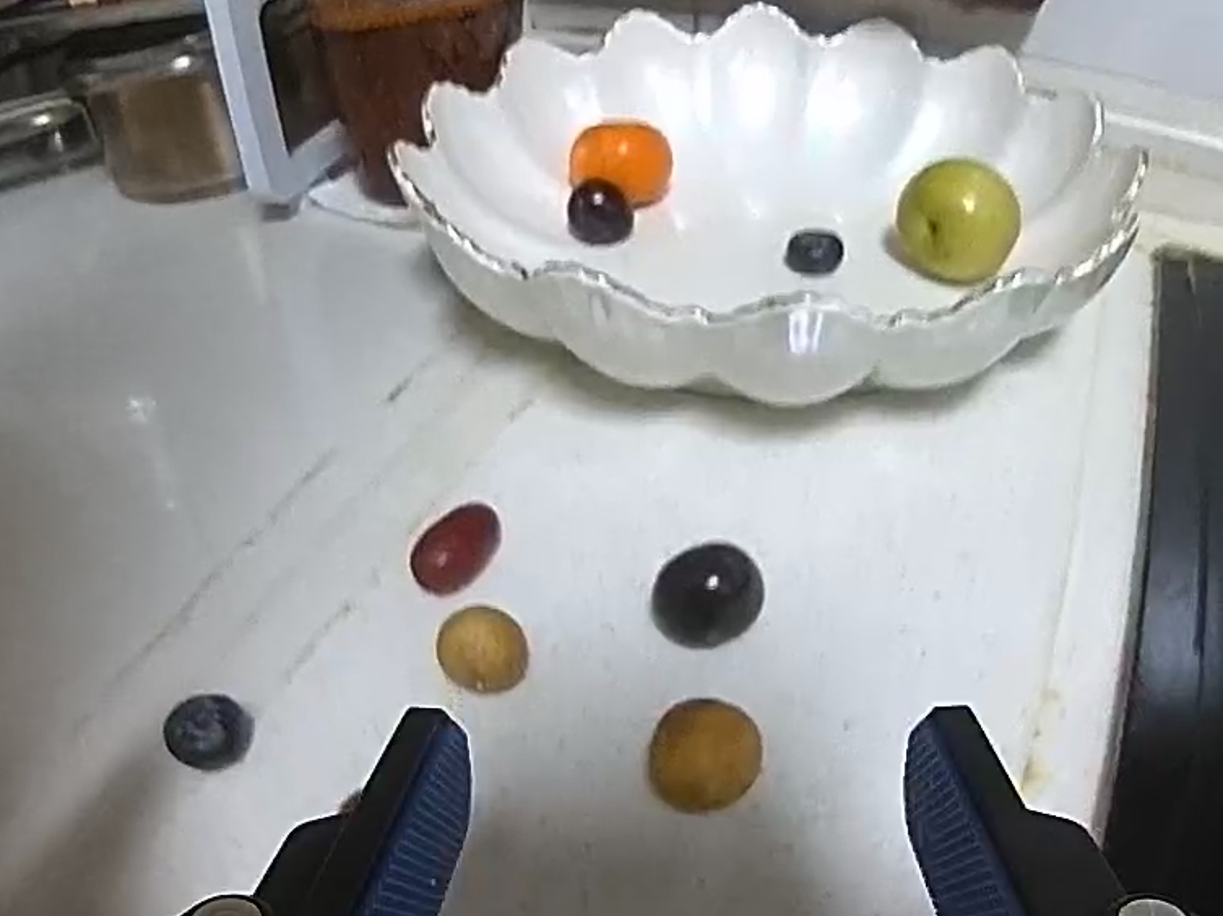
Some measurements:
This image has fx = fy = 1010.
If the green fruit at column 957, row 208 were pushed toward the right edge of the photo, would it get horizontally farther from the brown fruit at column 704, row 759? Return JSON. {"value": "yes"}
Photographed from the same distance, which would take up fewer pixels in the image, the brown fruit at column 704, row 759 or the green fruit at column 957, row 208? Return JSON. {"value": "the brown fruit"}
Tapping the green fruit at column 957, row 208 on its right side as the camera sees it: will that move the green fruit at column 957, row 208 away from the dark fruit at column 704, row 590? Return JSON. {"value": "no"}
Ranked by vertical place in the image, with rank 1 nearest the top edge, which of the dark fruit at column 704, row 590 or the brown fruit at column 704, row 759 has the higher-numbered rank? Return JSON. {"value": "the brown fruit"}
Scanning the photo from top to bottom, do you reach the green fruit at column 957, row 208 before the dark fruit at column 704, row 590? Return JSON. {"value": "yes"}
